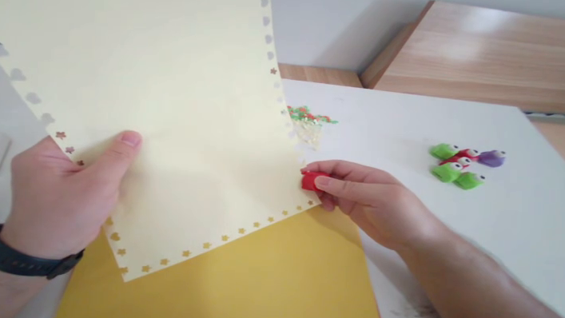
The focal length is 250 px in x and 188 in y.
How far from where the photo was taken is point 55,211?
0.451ft

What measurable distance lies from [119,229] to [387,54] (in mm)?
1015

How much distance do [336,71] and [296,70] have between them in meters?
0.15

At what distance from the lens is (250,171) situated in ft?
0.81

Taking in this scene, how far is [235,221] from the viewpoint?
230 mm

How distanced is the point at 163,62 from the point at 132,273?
23.1 centimetres

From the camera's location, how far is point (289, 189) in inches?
10.70

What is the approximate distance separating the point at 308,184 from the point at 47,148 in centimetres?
24.1

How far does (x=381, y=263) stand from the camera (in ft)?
0.98

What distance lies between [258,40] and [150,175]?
19.0 centimetres

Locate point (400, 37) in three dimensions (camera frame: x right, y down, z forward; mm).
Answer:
(356, -494, 864)

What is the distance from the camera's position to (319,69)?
1.03m

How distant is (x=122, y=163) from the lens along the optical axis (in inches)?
7.02

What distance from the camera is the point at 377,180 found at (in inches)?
10.08

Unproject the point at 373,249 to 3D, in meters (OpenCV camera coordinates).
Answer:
(0.104, 0.141, 0.308)

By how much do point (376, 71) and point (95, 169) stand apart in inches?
39.69

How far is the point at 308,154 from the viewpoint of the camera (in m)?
0.38

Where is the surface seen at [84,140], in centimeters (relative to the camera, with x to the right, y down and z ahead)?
(-15.6, -2.0, 17.4)
